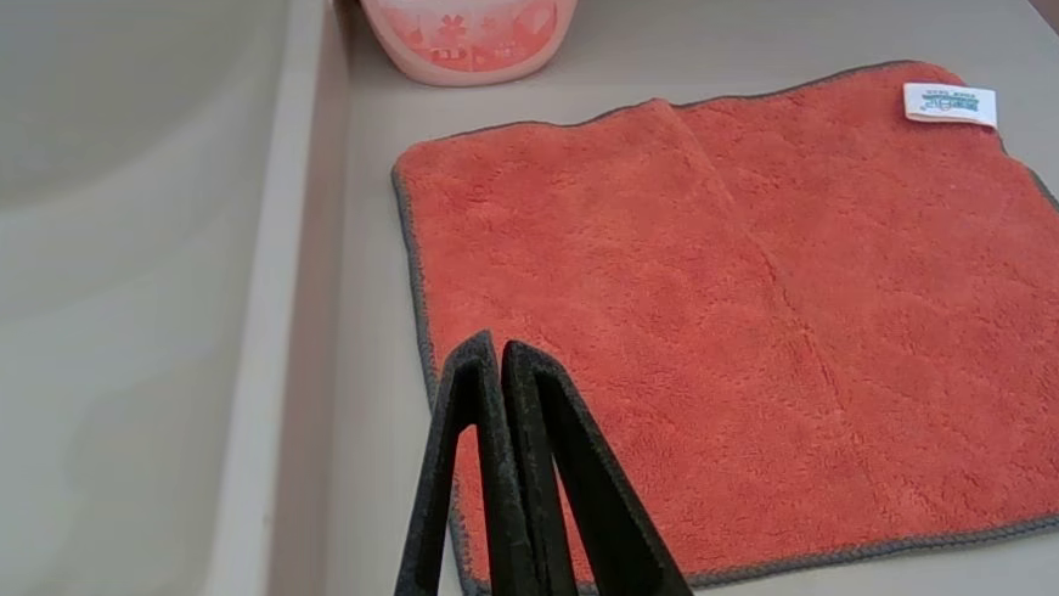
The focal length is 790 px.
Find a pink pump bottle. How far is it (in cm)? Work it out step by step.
Pixel: (462, 17)
Endpoints: (370, 21), (570, 21)
Span in pixels = 570 - 370 = 200 px
Physical span: about 9.0 cm
Distance = focal length * physical span / span in pixels = 790 * 9.0 / 200 = 35.5 cm
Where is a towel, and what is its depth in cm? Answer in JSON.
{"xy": [799, 320], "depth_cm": 29.3}
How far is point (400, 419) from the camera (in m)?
0.282
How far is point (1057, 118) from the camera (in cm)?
35.4
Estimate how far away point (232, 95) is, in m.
0.367
